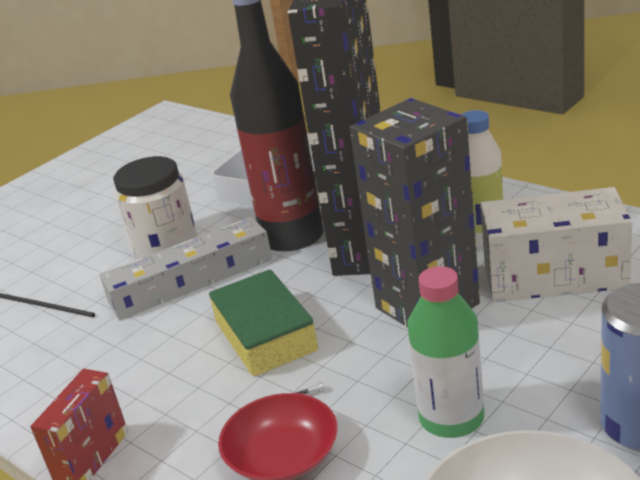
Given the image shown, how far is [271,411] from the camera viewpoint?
2.679 feet

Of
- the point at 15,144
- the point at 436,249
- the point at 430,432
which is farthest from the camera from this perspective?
the point at 15,144

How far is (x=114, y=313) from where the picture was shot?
1.01m

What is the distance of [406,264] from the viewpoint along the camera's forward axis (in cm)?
86.3

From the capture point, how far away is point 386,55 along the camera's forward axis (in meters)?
3.83

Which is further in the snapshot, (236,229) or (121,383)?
(236,229)

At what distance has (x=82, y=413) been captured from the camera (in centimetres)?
77.7

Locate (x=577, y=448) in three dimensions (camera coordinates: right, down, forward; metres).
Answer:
(0.196, 0.159, 0.706)

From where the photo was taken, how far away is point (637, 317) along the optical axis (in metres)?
0.68

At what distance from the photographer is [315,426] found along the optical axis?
0.80m

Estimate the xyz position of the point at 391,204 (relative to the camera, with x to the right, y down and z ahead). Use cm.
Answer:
(6.5, -3.2, 84.0)

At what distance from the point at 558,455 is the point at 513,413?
8.2 cm

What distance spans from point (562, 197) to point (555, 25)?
2.20m

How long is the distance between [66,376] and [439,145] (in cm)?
43.6

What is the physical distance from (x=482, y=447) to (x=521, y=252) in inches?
9.41

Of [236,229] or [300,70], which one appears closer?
[300,70]

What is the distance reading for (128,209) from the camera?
1.05m
